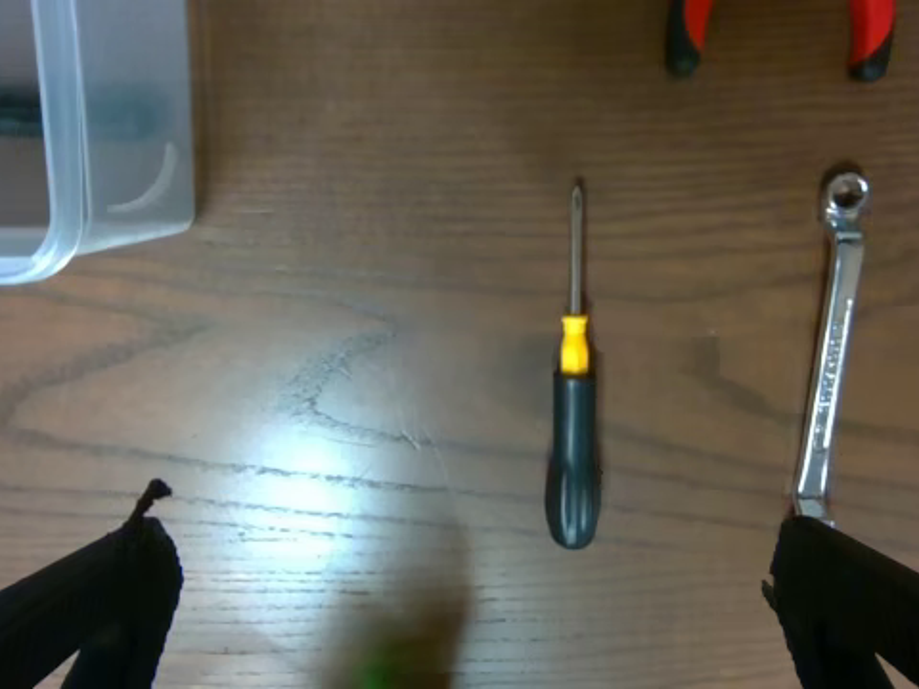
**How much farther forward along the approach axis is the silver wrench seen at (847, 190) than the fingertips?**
177 millimeters

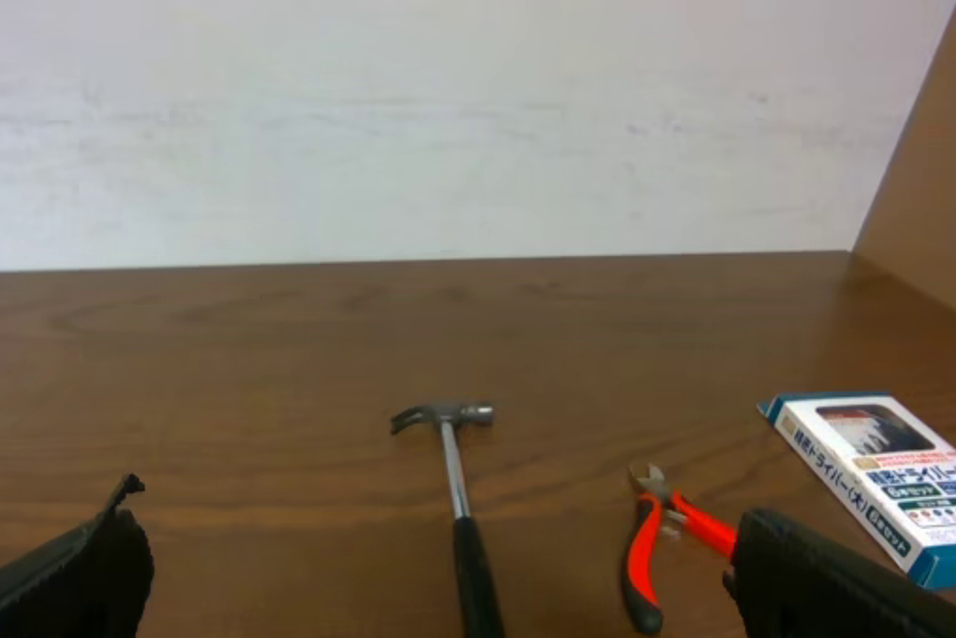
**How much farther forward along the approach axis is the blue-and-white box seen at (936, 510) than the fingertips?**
174 millimeters

